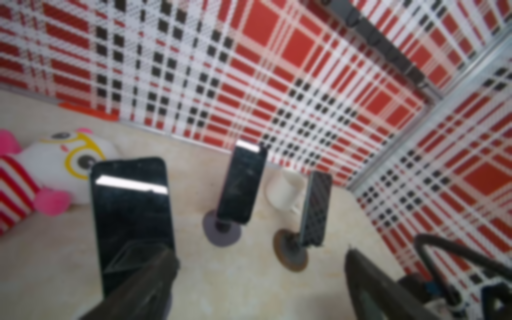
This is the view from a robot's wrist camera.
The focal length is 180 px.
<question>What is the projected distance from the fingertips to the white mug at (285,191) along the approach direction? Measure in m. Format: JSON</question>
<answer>{"answer_m": 0.321}</answer>
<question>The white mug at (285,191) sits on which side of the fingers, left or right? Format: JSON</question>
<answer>{"answer": "right"}</answer>
